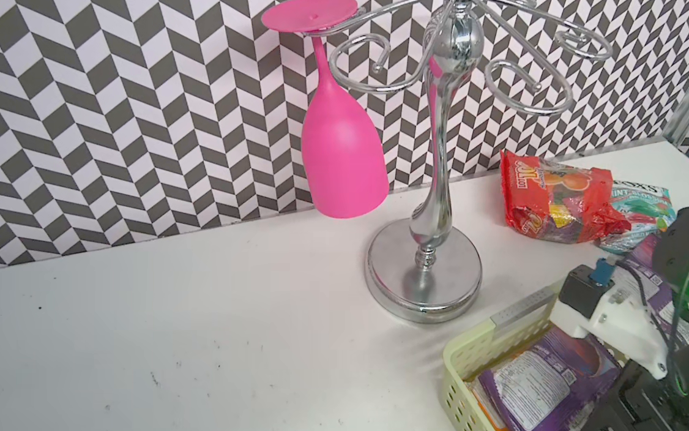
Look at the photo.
i need the depth for the point at (112, 195)
A: 0.51 meters B: 0.14 meters C: 0.27 meters
A
Judging from the image, how far is the point at (150, 337) from the point at (44, 129)?
A: 0.13 meters B: 0.22 meters
B
So how much further back is the point at (455, 151) than the point at (44, 129), then?
A: 0.30 meters B: 0.17 meters
B
Can you tell how far the point at (271, 428) is from the camera?
A: 0.39 meters B: 0.63 meters
A
camera to the point at (394, 414) longer than camera to the point at (150, 337)?
A: No B: Yes
A
If I'm looking through this camera, how far away is the point at (103, 202)?
A: 0.51 meters B: 1.09 meters
A
